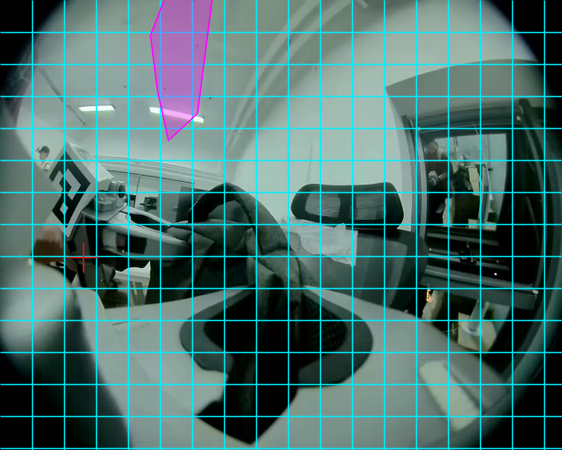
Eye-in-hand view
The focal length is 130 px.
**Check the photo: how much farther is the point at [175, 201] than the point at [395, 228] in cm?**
Approx. 86.8 cm.

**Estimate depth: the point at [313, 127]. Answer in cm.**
Approx. 95.0 cm.

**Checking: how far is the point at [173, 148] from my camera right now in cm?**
Approx. 293.6 cm.

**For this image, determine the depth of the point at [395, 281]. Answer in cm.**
Approx. 31.1 cm.

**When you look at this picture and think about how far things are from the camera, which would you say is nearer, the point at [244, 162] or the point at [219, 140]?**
The point at [244, 162].

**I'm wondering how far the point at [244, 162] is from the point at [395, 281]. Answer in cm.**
Approx. 323.1 cm.

